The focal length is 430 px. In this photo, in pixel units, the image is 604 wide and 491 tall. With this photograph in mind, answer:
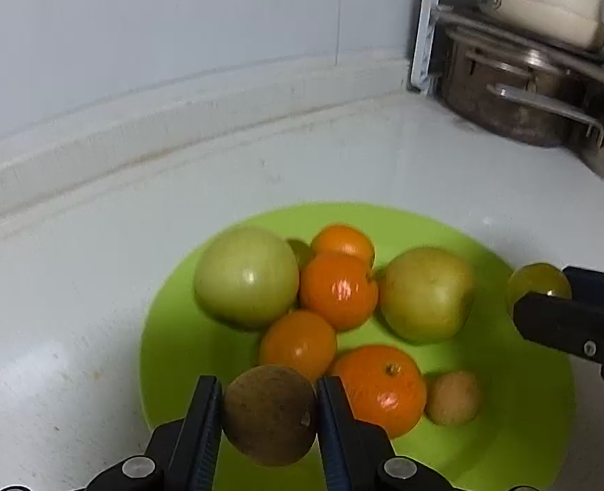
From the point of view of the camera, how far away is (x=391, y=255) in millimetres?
262

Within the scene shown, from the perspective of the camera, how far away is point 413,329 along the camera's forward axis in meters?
0.20

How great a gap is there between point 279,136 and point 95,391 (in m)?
0.30

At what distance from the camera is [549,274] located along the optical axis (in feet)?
0.49

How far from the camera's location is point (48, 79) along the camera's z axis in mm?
275

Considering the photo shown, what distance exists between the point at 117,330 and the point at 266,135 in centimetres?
25.8

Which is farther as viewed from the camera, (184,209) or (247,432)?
(184,209)

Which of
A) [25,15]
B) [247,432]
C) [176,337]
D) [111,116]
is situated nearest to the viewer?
[247,432]

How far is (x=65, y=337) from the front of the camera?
207 mm

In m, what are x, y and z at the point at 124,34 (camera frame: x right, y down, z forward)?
(-0.142, -0.179, 0.300)

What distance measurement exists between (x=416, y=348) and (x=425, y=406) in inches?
1.57

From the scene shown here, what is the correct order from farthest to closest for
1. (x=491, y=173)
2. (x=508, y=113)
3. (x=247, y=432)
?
1. (x=508, y=113)
2. (x=491, y=173)
3. (x=247, y=432)

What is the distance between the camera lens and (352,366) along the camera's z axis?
164 millimetres

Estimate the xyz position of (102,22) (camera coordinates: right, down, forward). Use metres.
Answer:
(-0.155, -0.184, 0.281)

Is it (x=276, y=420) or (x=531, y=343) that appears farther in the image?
(x=531, y=343)

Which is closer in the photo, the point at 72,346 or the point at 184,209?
the point at 72,346

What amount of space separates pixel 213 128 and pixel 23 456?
0.33 metres

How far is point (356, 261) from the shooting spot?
0.21 m

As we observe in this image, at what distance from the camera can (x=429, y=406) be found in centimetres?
17.3

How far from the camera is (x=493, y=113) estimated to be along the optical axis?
455mm

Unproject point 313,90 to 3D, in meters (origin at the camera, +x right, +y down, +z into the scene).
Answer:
(0.015, -0.173, 0.452)

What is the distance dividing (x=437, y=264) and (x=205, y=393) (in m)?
0.13

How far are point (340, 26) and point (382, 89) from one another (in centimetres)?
11.0
